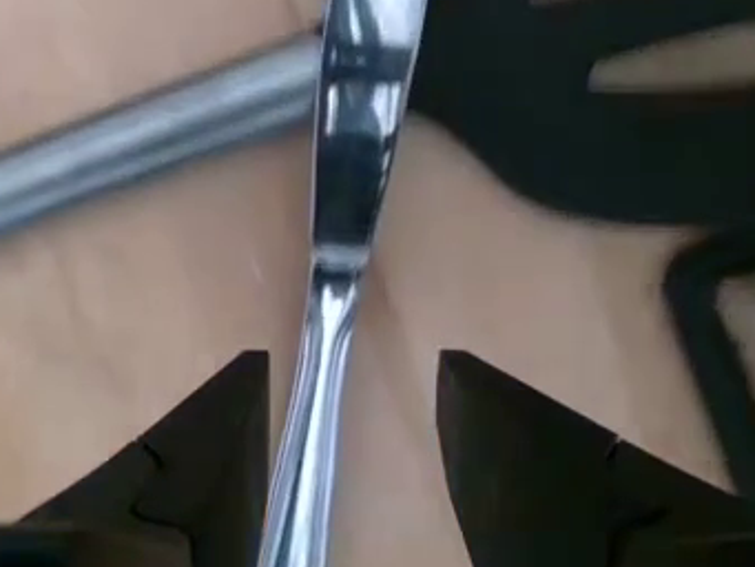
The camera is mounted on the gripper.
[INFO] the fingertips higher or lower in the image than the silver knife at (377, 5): lower
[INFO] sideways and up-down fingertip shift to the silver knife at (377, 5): right: 1cm, then up: 5cm
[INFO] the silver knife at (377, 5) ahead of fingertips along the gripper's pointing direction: 5cm
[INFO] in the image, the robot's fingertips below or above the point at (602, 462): above
